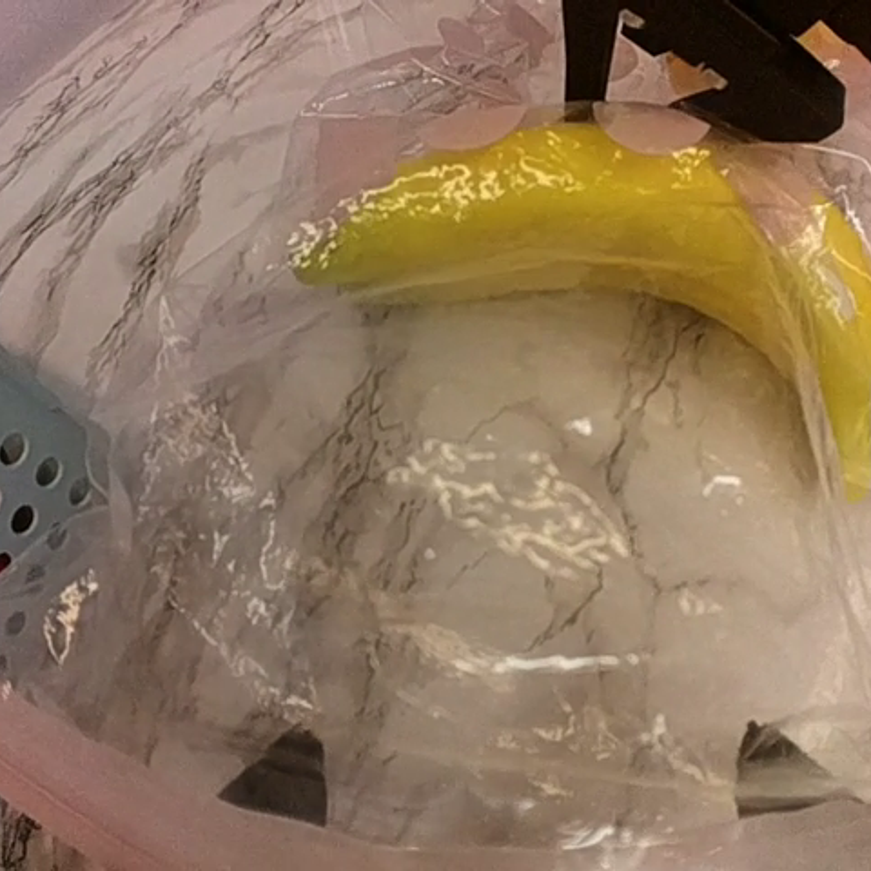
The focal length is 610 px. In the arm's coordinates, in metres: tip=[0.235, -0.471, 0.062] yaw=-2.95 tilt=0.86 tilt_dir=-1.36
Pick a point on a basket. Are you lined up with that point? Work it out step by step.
Basket: pixel (11, 479)
Where the gripper would land if it went straight down: (536, 752)
Error right in the picture ≈ -0.130 m
Error up in the picture ≈ 0.053 m
Picture right, in the arm's axes = (cos(yaw), sin(yaw)) = (cos(-2.95), sin(-2.95)) = (-0.982, -0.190)
Picture up, in the arm's axes = (-sin(yaw), cos(yaw)) = (0.190, -0.982)
Move = error right × picture right + error up × picture up = -0.130 × (-0.982, -0.190) + 0.053 × (0.190, -0.982) = (0.138, -0.027) m
Target = tip + move = (0.235, -0.471) + (0.138, -0.027) = (0.373, -0.498) m
Length of the move = √(0.138² + (-0.027)²) = 0.141 m
Lined up (within 0.02 m)? 0.141 ≥ 0.02, so no
